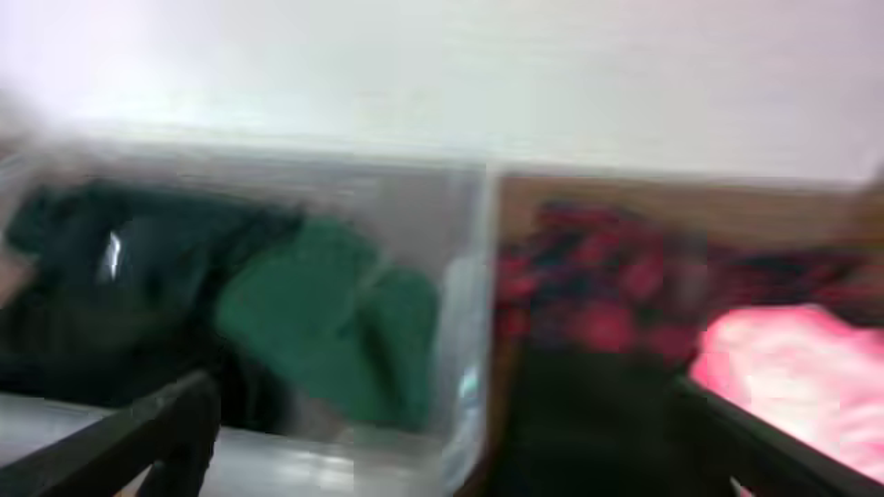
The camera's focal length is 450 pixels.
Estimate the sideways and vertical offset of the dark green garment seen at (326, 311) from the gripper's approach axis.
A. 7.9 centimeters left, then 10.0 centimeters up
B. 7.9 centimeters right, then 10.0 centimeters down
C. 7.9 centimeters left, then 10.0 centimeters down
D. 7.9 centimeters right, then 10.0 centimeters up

C. 7.9 centimeters left, then 10.0 centimeters down

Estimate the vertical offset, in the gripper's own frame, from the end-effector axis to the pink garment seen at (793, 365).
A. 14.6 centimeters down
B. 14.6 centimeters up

A. 14.6 centimeters down

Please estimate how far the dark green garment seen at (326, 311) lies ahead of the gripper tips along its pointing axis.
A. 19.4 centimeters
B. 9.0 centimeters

A. 19.4 centimeters

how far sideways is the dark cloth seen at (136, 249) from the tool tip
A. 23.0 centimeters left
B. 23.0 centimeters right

A. 23.0 centimeters left

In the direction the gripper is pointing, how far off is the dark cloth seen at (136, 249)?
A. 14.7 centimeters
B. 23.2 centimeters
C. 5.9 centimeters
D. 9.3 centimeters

B. 23.2 centimeters

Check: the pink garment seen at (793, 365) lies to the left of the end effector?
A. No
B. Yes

A. No

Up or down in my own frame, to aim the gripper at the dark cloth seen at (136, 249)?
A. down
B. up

A. down

